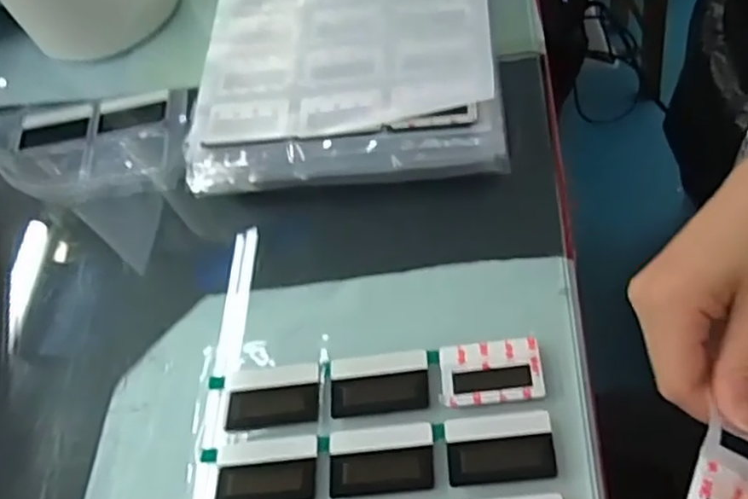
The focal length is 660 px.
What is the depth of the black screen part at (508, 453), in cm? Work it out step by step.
Edges: (447, 454), (553, 443)
Real span ≈ 5.4 cm
Apparent span = √((553 - 447)² + (454 - 443)²) = 107 px
Depth = focal length · real span / apparent span = 660 · 5.4 / 107 = 33.3 cm
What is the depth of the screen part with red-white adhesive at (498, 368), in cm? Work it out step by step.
Edges: (441, 378), (542, 367)
Real span ≈ 5.5 cm
Apparent span = √((542 - 441)² + (378 - 367)²) = 102 px
Depth = focal length · real span / apparent span = 660 · 5.5 / 102 = 35.6 cm
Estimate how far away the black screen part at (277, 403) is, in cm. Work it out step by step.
Edges: (227, 412), (318, 402)
Real span ≈ 5.1 cm
Apparent span = √((318 - 227)² + (412 - 402)²) = 92 px
Depth = focal length · real span / apparent span = 660 · 5.1 / 92 = 36.6 cm
